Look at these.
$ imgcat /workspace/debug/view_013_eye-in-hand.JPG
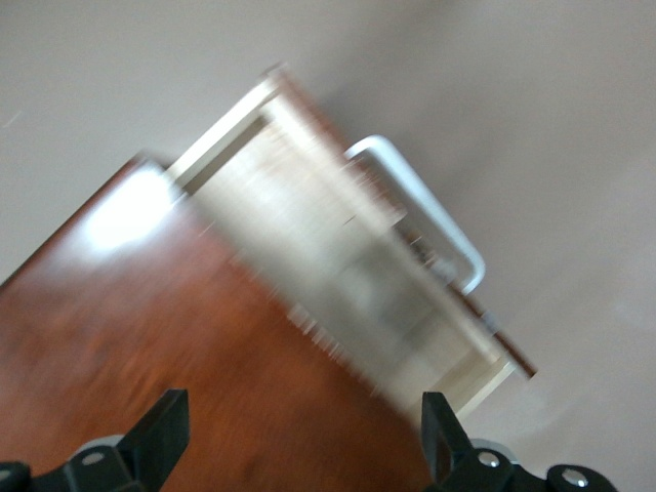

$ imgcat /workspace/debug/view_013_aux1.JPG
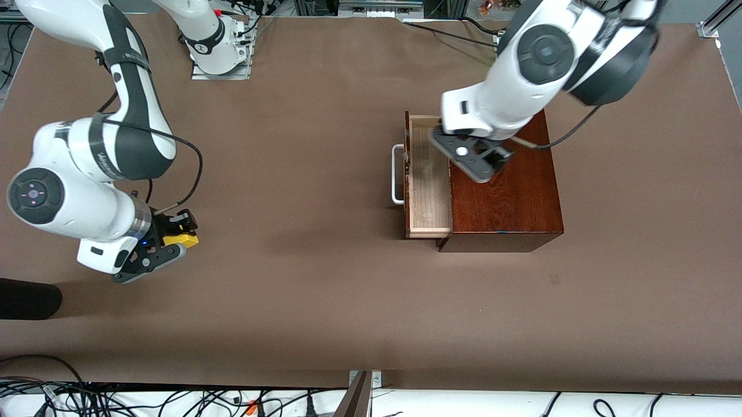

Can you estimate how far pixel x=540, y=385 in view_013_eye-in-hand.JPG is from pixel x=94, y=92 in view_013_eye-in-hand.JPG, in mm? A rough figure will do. approx 673 mm
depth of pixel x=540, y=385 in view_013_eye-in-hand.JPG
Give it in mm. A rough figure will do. That's 560 mm.
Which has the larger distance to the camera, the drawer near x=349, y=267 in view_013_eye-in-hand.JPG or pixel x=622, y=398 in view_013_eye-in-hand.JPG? Pixel x=622, y=398 in view_013_eye-in-hand.JPG.
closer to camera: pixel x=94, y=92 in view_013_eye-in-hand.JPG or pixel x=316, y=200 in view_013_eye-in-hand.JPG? Looks like pixel x=316, y=200 in view_013_eye-in-hand.JPG.
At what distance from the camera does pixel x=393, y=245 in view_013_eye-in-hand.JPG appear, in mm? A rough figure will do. 331 mm or so.
